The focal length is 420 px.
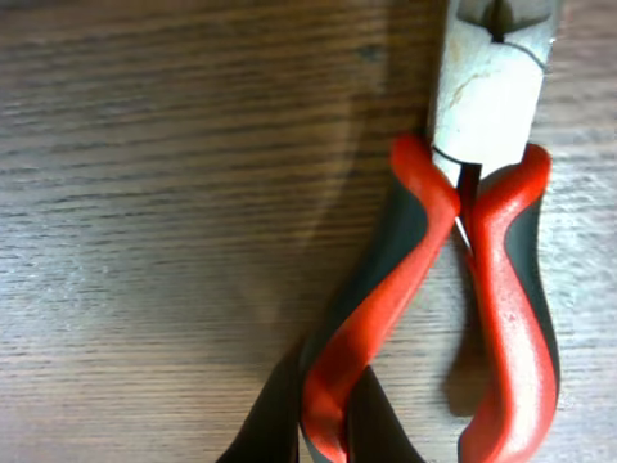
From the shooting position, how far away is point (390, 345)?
91mm

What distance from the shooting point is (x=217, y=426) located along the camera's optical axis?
0.112 metres

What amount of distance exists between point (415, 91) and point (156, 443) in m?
0.114

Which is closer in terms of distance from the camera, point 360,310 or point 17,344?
point 360,310

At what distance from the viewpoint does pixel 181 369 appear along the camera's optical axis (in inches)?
3.93

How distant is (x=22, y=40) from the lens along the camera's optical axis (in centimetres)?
6.1

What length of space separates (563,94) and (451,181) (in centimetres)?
2.1

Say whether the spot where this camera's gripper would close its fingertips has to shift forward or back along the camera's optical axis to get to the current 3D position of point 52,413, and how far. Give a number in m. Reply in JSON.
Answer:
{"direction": "forward", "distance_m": 0.018}

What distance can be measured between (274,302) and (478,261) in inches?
1.60

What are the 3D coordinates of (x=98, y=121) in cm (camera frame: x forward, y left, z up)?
(6.7, 3.4, 1.8)

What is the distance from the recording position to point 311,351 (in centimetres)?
8.3

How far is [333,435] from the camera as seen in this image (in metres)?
0.083

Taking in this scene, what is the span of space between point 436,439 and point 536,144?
8.3cm

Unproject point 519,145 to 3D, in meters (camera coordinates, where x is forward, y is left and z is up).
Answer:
(0.059, -0.031, 0.012)

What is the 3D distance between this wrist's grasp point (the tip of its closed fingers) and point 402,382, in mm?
20

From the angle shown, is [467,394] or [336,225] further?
[467,394]

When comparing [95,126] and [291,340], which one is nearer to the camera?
[95,126]

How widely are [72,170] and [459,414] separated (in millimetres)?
101

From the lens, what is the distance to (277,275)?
8.2 cm

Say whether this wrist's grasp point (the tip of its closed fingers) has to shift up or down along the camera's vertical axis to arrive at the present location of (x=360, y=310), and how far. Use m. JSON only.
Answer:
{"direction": "up", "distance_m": 0.020}

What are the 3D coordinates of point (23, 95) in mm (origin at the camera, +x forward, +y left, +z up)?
(66, 45, 21)

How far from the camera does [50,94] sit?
66 mm

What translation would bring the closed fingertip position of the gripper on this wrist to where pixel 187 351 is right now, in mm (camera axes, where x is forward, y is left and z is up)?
(1, 31, 7)

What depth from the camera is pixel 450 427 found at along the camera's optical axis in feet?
0.349

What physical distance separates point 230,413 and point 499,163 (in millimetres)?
89
